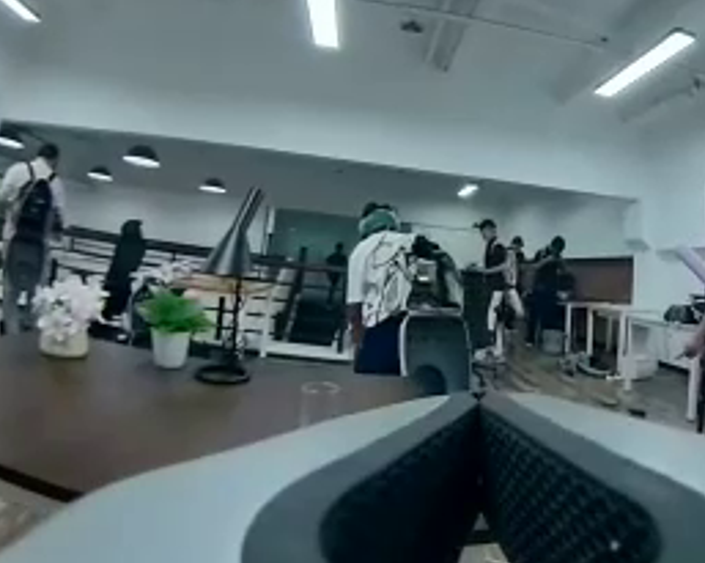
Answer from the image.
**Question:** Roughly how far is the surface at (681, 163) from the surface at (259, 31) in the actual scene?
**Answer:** 16.5 feet.

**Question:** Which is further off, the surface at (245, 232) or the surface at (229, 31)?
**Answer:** The surface at (229, 31).

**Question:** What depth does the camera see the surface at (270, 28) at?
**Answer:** 13.5 feet.

